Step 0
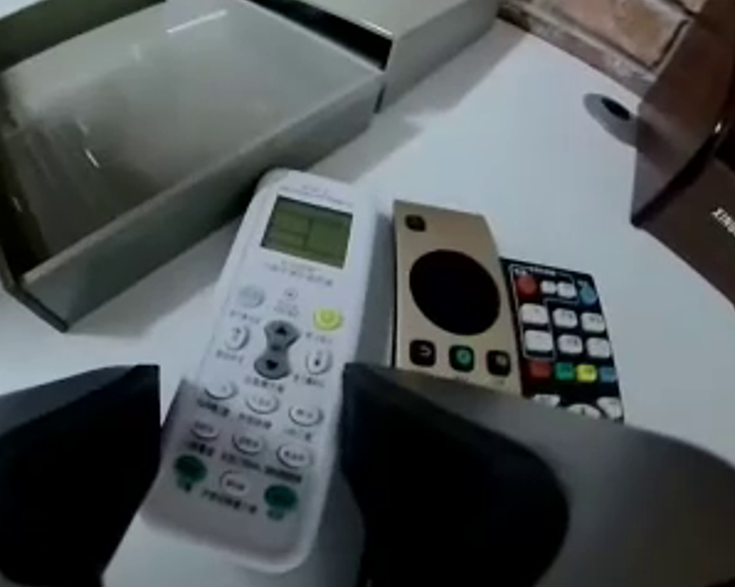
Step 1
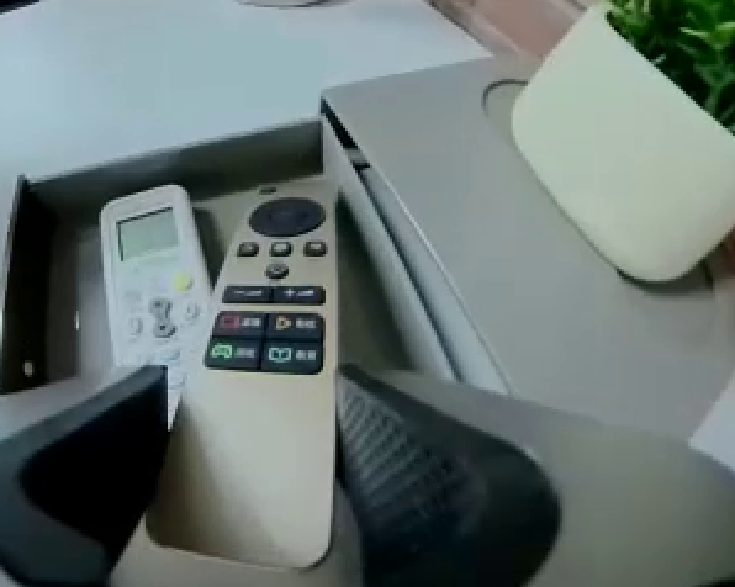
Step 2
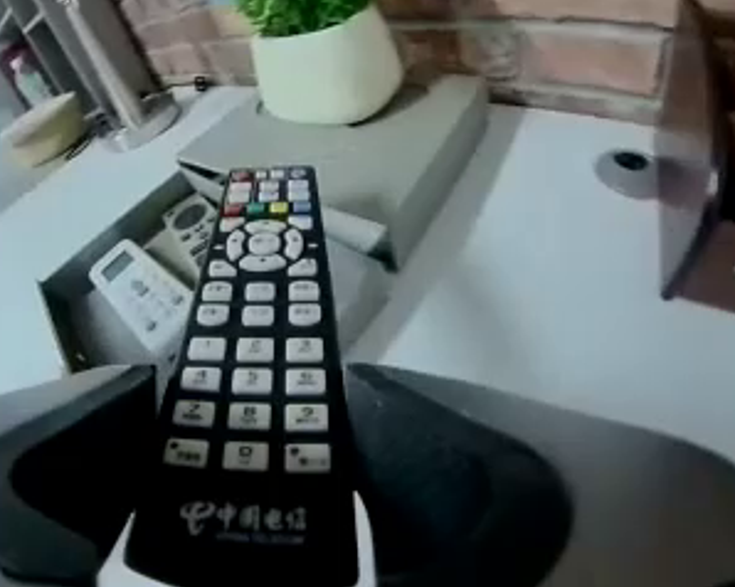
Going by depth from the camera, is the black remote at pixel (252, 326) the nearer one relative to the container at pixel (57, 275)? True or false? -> true
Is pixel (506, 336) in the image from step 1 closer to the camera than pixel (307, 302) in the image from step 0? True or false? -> false
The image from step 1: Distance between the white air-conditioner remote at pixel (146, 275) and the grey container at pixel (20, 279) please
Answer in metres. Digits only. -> 0.064
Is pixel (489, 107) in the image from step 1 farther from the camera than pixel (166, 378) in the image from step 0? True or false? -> true
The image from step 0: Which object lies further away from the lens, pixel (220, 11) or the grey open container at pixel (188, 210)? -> pixel (220, 11)
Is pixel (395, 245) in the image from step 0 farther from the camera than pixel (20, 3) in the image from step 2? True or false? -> false
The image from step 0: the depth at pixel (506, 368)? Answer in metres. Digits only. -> 0.133
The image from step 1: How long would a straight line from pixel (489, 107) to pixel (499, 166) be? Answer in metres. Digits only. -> 0.049
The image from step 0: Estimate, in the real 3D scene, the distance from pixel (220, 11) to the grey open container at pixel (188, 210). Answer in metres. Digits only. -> 0.176
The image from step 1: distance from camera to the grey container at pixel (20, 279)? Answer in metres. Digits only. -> 0.130
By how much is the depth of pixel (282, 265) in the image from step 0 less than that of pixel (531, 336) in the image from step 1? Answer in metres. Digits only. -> 0.042
